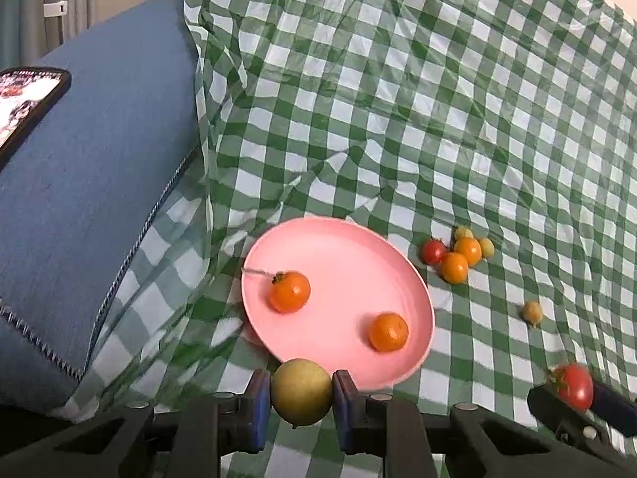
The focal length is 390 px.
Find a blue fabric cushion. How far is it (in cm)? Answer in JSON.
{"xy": [0, 294], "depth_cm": 17.1}
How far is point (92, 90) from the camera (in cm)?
26.5
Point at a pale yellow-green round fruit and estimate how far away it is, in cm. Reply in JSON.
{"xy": [300, 391], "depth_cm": 12.7}
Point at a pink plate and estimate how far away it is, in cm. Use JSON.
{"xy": [359, 277], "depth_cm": 41.9}
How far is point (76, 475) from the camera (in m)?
0.058
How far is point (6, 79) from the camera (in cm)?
21.9
